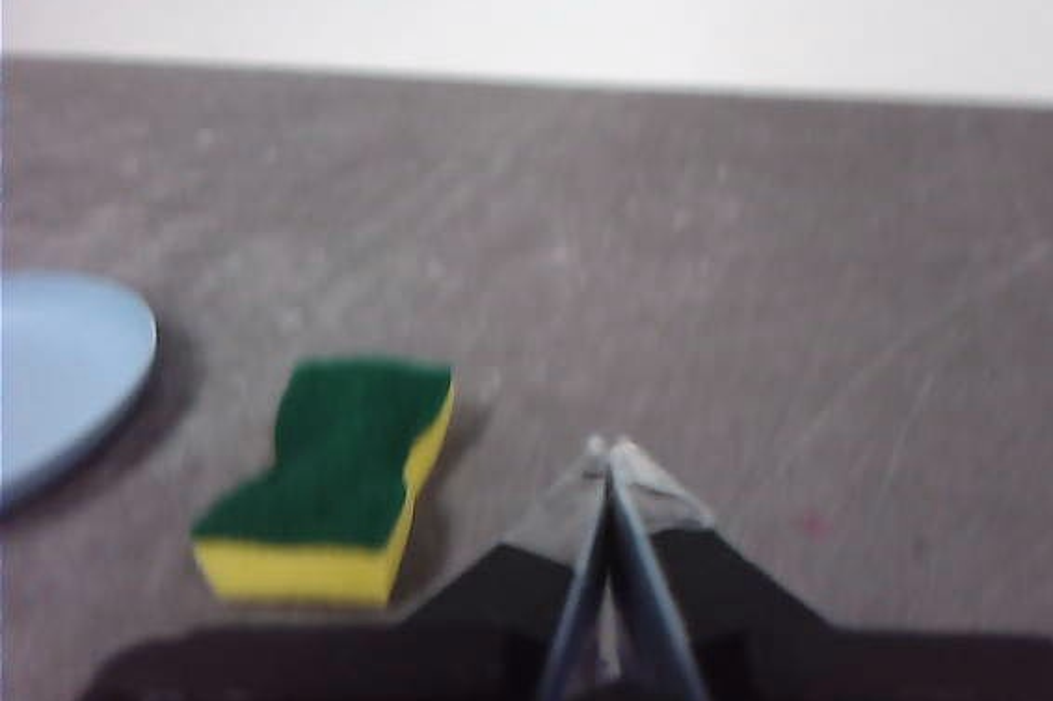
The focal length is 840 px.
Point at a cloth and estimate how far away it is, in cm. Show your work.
Location: (335, 476)
Edge pixels: (277, 602), (363, 358)
Size in the image = √((363 - 277)² + (602 - 358)²) = 259 px
Physical size ≈ 10.1 cm
Distance = focal length × physical size / size in the image = 840 × 10.1 / 259 = 32.8 cm
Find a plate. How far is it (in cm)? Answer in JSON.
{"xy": [66, 372], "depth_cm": 40.3}
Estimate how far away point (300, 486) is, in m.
0.294
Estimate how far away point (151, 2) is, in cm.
85.5
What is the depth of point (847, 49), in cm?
74.3
